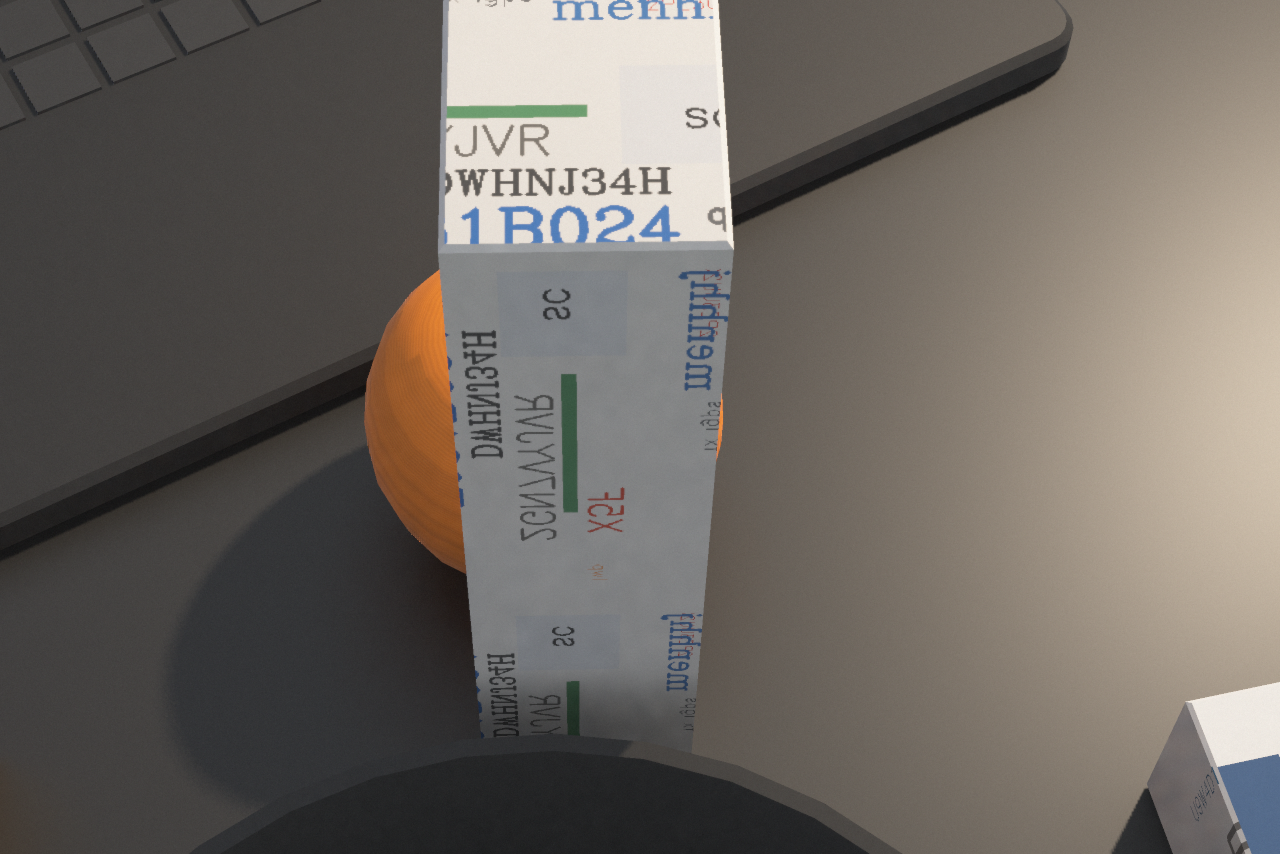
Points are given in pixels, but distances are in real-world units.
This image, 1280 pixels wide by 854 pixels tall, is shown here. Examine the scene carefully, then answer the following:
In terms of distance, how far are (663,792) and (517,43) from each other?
13.4 cm

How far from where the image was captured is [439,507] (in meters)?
0.460

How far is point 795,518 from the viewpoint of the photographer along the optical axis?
1.678 ft

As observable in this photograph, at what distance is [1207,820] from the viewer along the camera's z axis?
0.447 meters

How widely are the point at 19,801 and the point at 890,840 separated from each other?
6.83 inches

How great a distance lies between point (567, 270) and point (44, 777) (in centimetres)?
23.0

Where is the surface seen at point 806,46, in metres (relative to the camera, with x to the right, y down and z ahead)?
(0.040, -0.091, 0.569)

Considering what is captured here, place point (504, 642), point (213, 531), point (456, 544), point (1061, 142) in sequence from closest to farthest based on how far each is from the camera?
point (504, 642) → point (456, 544) → point (213, 531) → point (1061, 142)

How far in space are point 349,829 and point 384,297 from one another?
0.560 feet

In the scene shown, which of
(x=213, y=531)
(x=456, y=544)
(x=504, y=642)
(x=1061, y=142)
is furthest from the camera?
(x=1061, y=142)

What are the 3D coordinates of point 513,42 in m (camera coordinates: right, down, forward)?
(-0.016, -0.050, 0.308)

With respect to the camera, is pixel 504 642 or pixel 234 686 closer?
pixel 504 642

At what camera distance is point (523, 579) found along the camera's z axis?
36.0 centimetres

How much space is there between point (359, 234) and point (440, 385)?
0.302ft

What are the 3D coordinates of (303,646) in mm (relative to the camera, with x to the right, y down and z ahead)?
(-70, 46, 493)

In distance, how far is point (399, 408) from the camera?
46.0cm

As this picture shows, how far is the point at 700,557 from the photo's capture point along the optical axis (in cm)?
35.6

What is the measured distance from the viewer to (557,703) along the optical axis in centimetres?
39.6

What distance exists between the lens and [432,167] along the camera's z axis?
547 mm

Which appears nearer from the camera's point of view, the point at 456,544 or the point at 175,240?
the point at 456,544

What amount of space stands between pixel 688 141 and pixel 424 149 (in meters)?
0.257

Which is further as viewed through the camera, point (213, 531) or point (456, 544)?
point (213, 531)

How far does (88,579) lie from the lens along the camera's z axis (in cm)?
50.0
